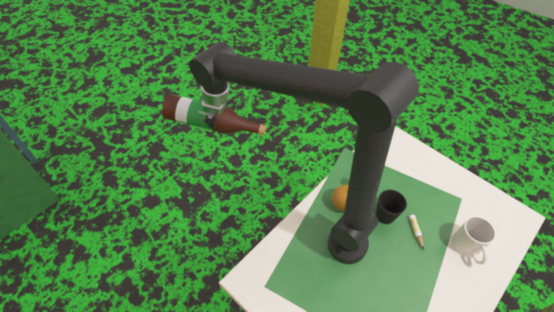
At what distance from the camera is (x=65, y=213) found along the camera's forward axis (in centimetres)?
217.9

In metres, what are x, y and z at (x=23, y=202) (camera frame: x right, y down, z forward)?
(-1.352, 0.249, 2.052)

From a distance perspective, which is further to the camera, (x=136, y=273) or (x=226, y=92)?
(x=136, y=273)

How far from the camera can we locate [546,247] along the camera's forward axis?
2.11 meters

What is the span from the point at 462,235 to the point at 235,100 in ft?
6.46

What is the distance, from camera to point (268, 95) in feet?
9.10

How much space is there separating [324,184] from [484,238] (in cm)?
46.9

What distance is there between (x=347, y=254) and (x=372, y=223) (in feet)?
0.42

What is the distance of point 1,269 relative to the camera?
1982 millimetres

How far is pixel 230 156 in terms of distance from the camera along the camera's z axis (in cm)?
243.8

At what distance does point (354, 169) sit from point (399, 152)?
56.5 cm

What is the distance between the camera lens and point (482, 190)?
3.959 feet

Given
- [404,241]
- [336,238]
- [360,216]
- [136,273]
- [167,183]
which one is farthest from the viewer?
[167,183]

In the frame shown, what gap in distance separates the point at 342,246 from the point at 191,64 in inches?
23.54

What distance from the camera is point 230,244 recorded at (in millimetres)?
2086

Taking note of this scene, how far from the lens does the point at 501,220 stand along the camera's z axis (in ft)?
3.76

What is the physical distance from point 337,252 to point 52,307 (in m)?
1.59

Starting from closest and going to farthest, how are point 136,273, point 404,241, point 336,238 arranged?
point 336,238 → point 404,241 → point 136,273

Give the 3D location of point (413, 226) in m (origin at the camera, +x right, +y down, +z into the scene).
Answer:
(0.396, 0.203, 1.111)

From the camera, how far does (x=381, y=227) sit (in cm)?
112.4

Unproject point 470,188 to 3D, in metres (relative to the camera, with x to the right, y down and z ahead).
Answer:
(0.611, 0.102, 1.210)

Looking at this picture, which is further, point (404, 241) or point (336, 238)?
point (404, 241)
